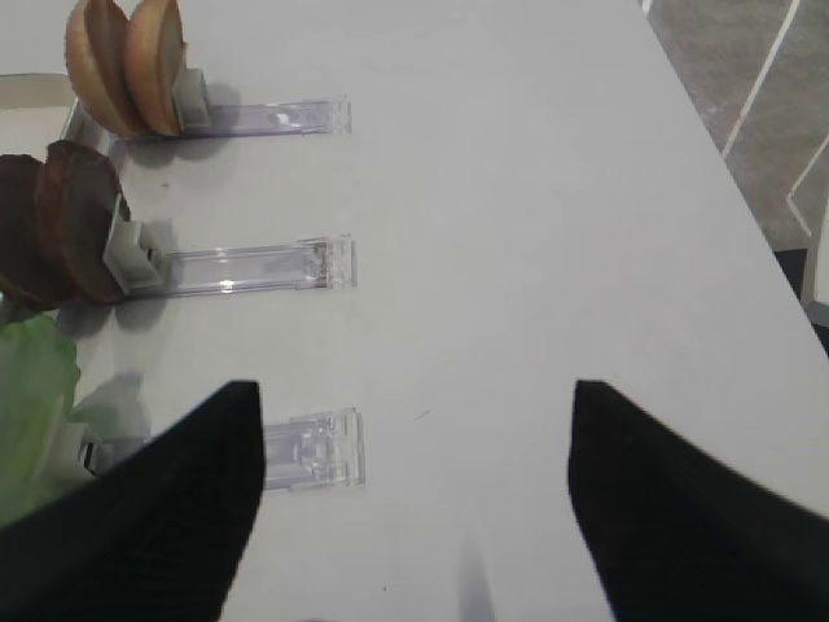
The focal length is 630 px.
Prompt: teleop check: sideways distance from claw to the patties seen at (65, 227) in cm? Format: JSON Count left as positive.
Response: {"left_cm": 15.9}

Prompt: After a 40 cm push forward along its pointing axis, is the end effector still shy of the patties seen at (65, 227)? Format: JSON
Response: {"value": false}

